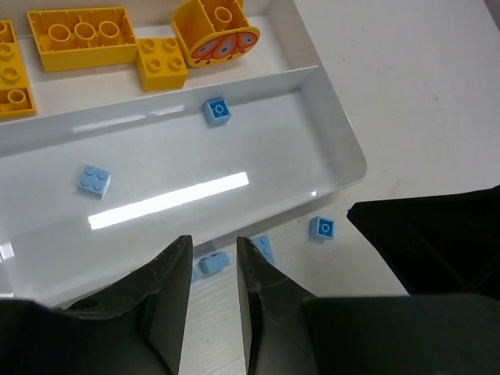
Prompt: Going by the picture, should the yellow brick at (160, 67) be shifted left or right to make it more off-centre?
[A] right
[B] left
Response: [B]

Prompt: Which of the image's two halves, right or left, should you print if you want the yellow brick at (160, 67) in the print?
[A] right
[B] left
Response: [B]

